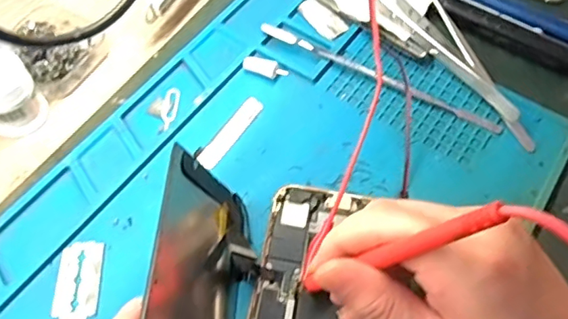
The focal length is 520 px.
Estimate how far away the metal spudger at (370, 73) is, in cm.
34.5
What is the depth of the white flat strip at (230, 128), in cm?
32.6
